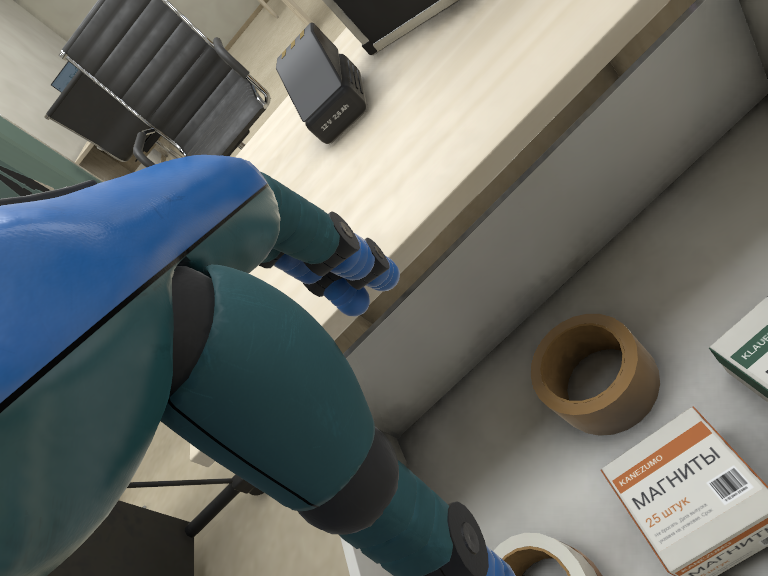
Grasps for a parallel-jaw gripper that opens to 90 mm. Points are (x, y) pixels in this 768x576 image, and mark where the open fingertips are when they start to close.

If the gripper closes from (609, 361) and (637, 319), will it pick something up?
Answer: Yes

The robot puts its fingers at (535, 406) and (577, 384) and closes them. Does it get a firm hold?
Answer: Yes

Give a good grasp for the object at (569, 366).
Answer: [[614, 359], [645, 330]]

